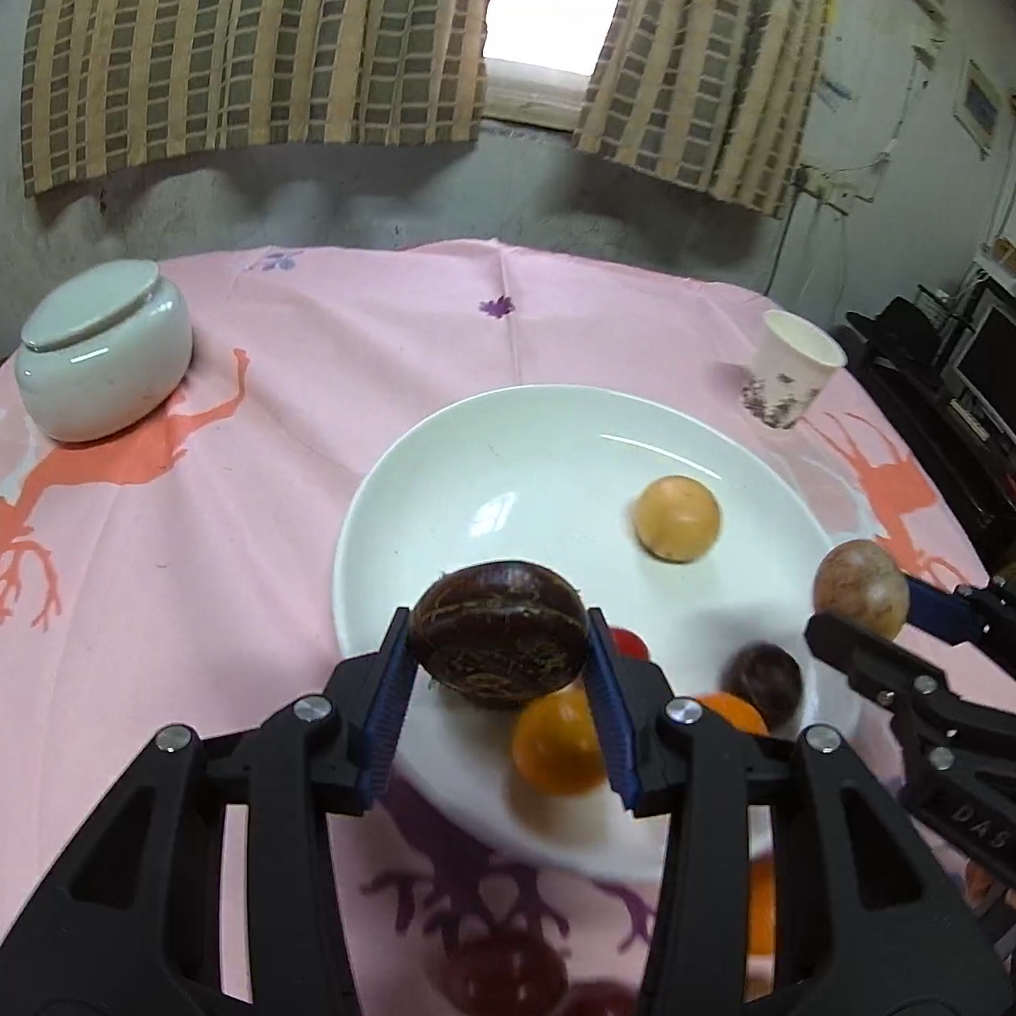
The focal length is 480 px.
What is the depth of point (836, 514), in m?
0.281
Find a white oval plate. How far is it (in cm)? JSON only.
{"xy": [533, 470], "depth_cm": 25.7}
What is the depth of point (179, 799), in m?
0.049
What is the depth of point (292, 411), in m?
0.262
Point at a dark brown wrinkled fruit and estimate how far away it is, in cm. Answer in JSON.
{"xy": [498, 633], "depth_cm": 9.5}
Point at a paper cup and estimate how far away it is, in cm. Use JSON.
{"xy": [798, 358], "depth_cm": 27.7}
